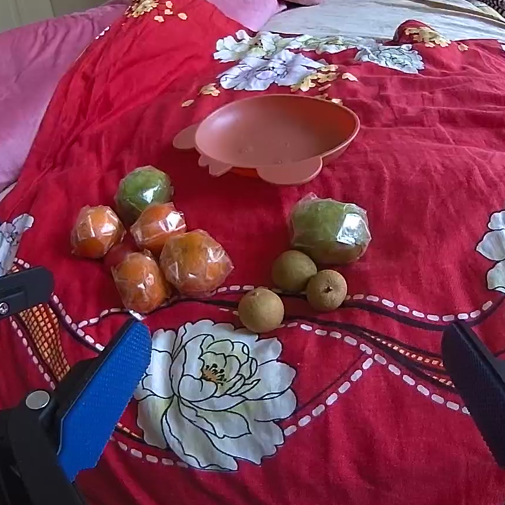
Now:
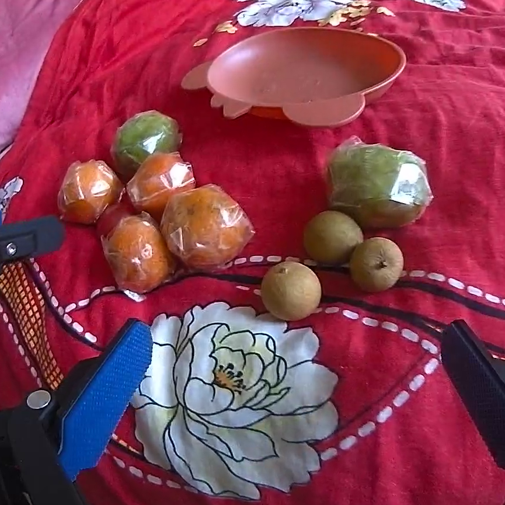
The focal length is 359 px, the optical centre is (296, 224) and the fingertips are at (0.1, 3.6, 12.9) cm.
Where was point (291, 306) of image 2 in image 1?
[261, 319]
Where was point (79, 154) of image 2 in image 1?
[85, 199]
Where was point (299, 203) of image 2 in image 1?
[268, 245]
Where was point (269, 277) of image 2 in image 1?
[244, 300]
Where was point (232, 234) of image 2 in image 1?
[216, 268]
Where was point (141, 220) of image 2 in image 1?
[144, 256]
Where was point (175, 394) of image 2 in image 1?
[171, 387]
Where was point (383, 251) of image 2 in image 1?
[330, 280]
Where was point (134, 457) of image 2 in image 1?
[135, 441]
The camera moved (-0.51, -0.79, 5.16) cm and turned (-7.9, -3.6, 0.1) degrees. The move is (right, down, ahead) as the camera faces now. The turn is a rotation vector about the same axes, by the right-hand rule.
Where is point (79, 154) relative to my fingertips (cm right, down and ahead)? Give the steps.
In image 1: (85, 199)
Lens distortion: large, but it mostly cancels out here
With the camera's turn undone = (85, 199) rotated by (7.9, 3.6, -0.1) degrees = (111, 151)
Parallax in x = 111 - 79 = 32 px
Pixels from centre = 111 - 296 = -185 px
Depth = (focal length * move right - pixels from centre * move ahead) / parallax = (359 * (-0.51) - (-185) * 5.16) / 32 = (-183.09 - (-954.6)) / 32 = 771.51 / 32 = 24.1 cm
Right of the camera: about -17.0 cm
Down from the camera: about -5.5 cm
From the fingertips = (right, down, depth) - fingertips = (-17.0, -5.5, 24.1) - (0.1, 3.6, 12.9) = (-17.1, -9.1, 11.2) cm
Between the fingers? no
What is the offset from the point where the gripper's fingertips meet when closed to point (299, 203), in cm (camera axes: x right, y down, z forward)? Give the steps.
In image 1: (268, 245)
Lens distortion: small
With the camera's turn undone = (268, 245) rotated by (7.9, 3.6, -0.1) degrees = (291, 195)
Parallax in x = 291 - 299 = -8 px, too small to triangulate
Estimated depth: about 19.2 cm
Right of the camera = (x - centre x) * depth / focal length = (299 - 296) * 19.2 / 359 = 0.2 cm
Down from the camera = (y - centre y) * depth / focal length = (203 - 224) * 19.2 / 359 = -1.1 cm
From the fingertips = (right, down, depth) - fingertips = (0.2, -1.1, 19.2) - (0.1, 3.6, 12.9) = (0.1, -4.7, 6.3) cm
Between the fingers? no
